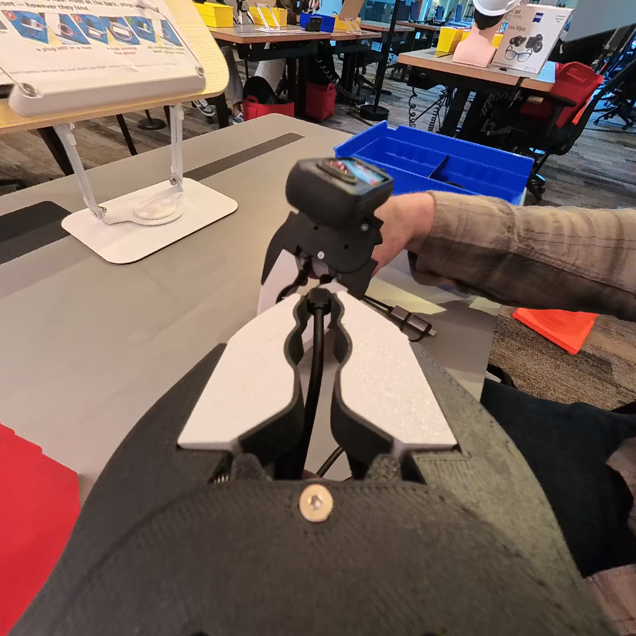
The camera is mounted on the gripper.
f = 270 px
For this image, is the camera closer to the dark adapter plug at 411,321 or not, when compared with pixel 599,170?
yes
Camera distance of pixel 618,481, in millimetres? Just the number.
257
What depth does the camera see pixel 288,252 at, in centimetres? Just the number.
24.0
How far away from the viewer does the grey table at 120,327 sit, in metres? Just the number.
0.297
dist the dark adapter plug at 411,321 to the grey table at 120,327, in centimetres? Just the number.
33.6
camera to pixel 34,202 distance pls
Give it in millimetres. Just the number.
433
